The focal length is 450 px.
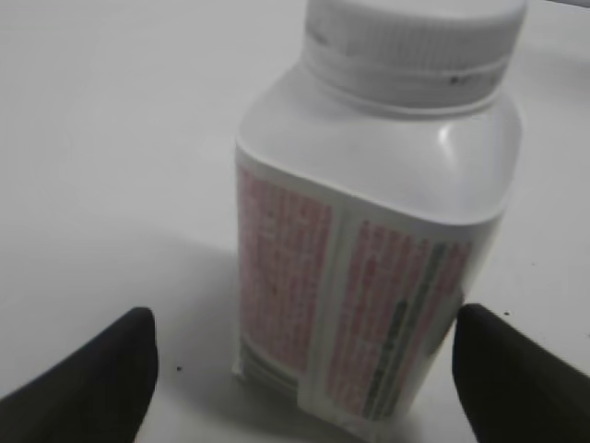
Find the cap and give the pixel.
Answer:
(416, 41)

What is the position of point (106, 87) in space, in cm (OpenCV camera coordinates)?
(-10.7, -6.7, 25.9)

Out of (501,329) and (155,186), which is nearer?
(501,329)

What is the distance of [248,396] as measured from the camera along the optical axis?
0.123 meters

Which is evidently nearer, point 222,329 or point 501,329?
point 501,329

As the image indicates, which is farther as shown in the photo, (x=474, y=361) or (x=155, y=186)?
(x=155, y=186)

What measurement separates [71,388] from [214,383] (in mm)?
49

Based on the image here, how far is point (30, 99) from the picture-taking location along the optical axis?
0.779 feet

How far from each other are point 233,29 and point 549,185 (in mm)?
264

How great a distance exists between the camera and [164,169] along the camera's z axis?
20.5 centimetres

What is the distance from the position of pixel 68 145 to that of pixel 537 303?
0.658 feet

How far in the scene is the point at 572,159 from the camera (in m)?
0.242

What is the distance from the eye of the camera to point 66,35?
31.3cm

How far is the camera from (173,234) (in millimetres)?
171

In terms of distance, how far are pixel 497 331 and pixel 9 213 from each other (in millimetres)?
166

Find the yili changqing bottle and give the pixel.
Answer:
(369, 276)

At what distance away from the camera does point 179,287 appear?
0.491 feet

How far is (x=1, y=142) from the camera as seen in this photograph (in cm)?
20.4

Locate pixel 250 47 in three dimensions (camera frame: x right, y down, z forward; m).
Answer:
(-0.033, -0.118, 0.337)
